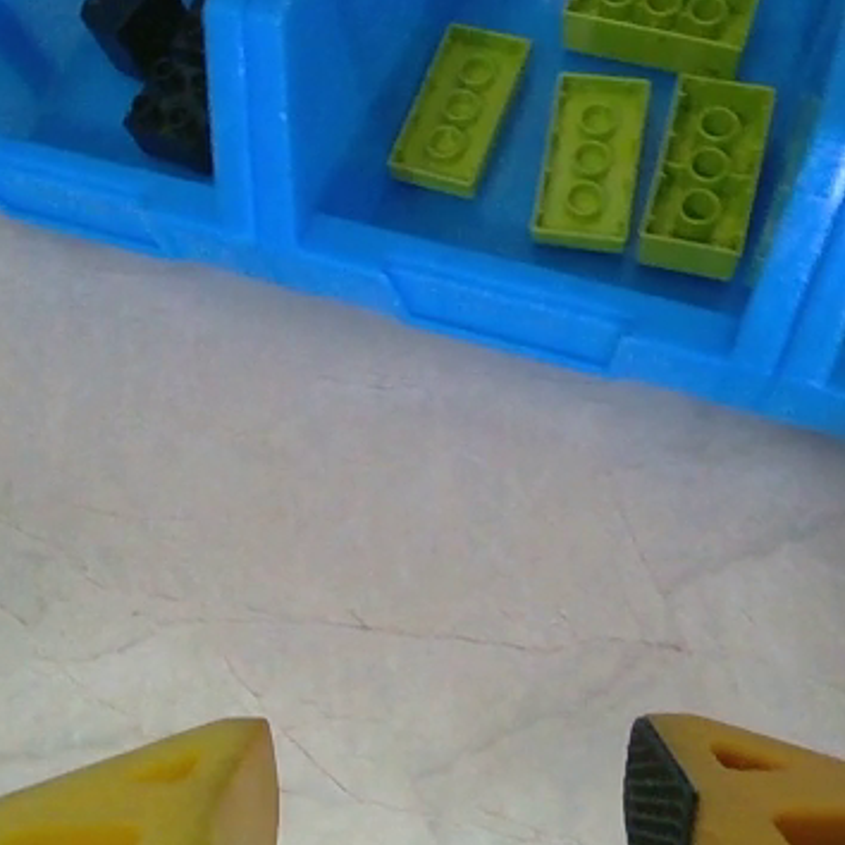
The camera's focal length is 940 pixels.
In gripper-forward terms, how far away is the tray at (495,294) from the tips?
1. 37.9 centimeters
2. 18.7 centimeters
2
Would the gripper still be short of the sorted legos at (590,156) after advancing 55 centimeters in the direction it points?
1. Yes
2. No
2
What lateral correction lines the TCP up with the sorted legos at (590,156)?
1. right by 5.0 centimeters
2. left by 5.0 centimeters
1
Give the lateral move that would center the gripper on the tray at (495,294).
right by 1.4 centimeters
